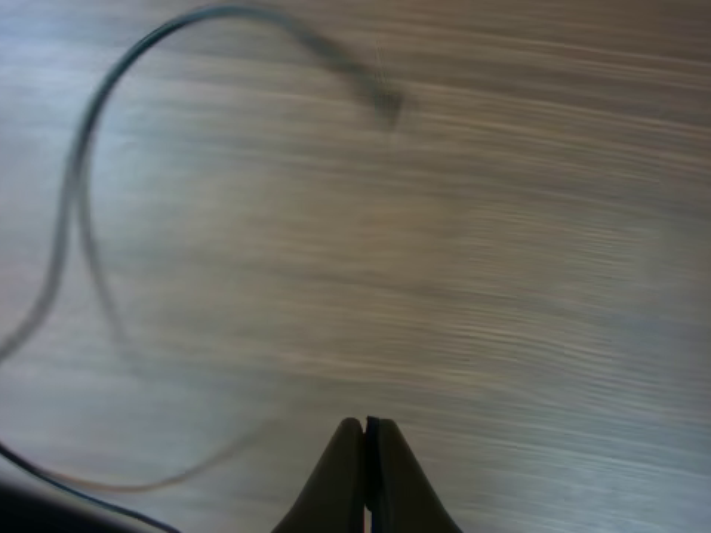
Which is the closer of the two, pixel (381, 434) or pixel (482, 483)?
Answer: Pixel (381, 434)
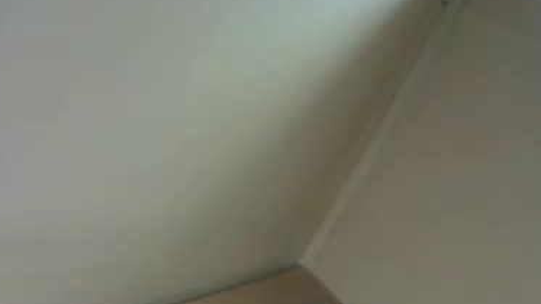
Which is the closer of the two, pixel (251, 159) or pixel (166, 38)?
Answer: Pixel (166, 38)
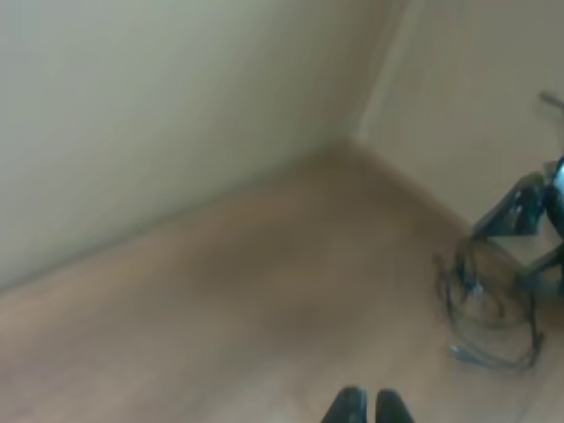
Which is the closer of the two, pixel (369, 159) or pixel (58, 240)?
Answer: Pixel (58, 240)
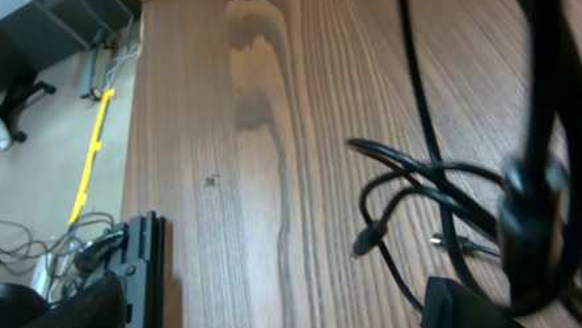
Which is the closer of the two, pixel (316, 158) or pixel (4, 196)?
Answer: Pixel (316, 158)
